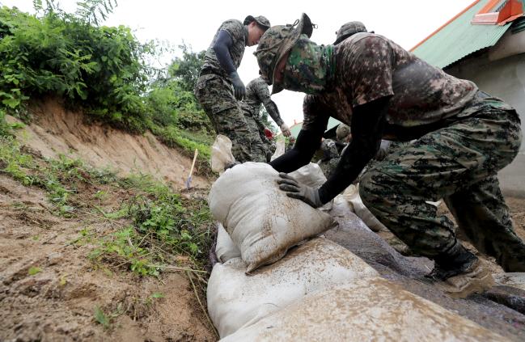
**If you measured from the camera, would the camouflage trousers at <453, 182> or the muddy trousers at <225, 114> be closer?**
the camouflage trousers

**What does the white sandbag at <263, 214> measure across?**
Best guess: 361 mm.

**how far is it the camouflage trousers at <453, 182> to the muddy trousers at <225, 114>**
Estimated: 1554 mm.

**I want to know how far the white sandbag at <263, 214> is from the camera.**
Close to 1178 mm.

**the depth at the camouflage cap at <279, 47>?**
It's roughly 1174 mm from the lens.

